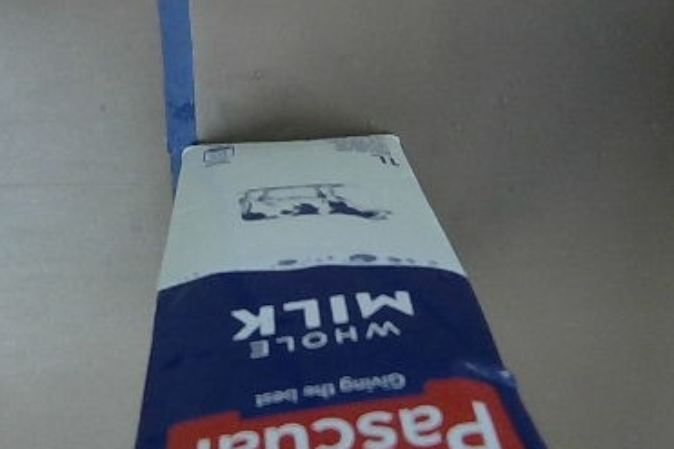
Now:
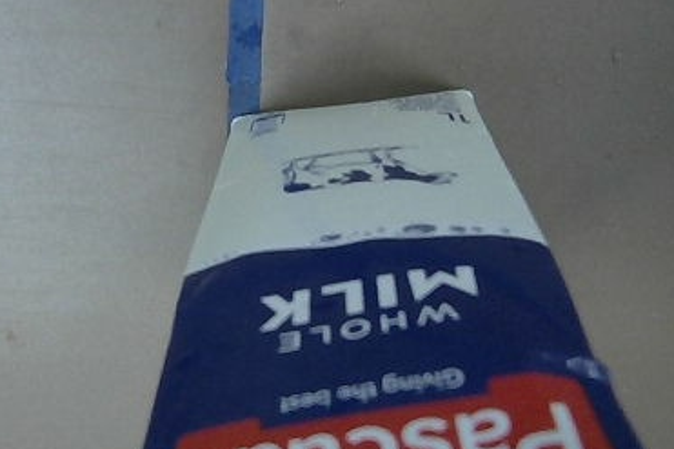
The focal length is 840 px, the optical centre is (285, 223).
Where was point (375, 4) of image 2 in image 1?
[290, 75]
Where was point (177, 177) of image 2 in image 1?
[132, 240]
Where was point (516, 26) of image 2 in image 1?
[415, 83]
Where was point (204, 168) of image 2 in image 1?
[155, 230]
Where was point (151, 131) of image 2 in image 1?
[105, 202]
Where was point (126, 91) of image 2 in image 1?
[79, 169]
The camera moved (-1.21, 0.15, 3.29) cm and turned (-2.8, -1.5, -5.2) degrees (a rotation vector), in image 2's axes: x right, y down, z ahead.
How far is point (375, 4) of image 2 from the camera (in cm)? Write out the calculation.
Same point in image 1: (290, 75)
Lens distortion: small
With the camera's turn undone = (290, 75) rotated by (2.8, 1.5, 5.2) degrees = (328, 34)
Parallax in x = 328 - 375 = -47 px
Pixels from centre = 328 - 285 = 43 px
Depth = (focal length * move right - pixels from centre * move ahead) / parallax = (840 * (-1.21) - 43 * 3.29) / (-47) = (-1016.4 - 141.47) / (-47) = -1157.87 / (-47) = 24.6 cm
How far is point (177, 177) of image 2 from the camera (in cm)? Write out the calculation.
Same point in image 1: (132, 240)
Lens distortion: small
With the camera's turn undone = (132, 240) rotated by (2.8, 1.5, 5.2) degrees = (155, 186)
Parallax in x = 155 - 177 = -22 px
Pixels from centre = 155 - 285 = -130 px
Depth = (focal length * move right - pixels from centre * move ahead) / parallax = (840 * (-1.21) - (-130) * 3.29) / (-22) = (-1016.4 - (-427.7)) / (-22) = -588.7 / (-22) = 26.8 cm
